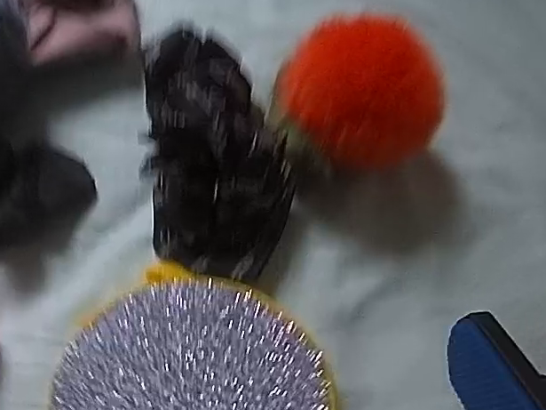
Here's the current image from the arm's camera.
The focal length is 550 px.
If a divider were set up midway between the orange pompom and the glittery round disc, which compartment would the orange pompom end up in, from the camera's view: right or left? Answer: right
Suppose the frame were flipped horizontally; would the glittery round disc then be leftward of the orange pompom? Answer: no
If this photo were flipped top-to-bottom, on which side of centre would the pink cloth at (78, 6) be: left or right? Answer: left
